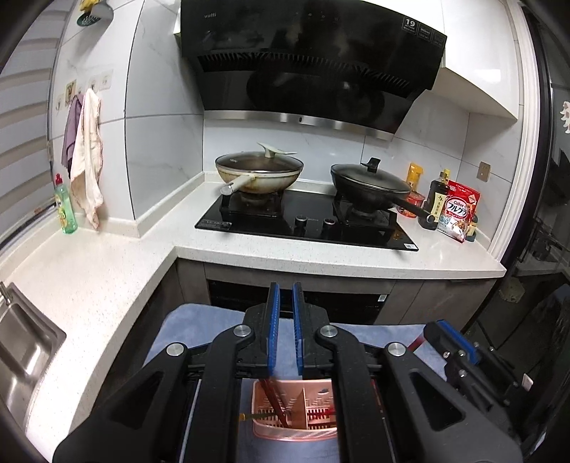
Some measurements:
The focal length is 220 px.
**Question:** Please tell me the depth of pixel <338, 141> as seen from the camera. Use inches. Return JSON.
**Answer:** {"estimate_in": 38.1}

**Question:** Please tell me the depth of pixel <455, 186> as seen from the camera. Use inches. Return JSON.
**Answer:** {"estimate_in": 30.3}

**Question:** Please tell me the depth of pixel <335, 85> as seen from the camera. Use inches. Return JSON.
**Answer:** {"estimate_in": 27.9}

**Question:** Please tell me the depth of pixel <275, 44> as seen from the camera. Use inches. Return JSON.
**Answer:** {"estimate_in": 19.9}

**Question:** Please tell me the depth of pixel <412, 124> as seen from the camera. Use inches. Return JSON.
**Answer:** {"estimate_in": 35.0}

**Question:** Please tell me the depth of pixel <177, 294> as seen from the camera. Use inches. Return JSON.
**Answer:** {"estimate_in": 24.2}

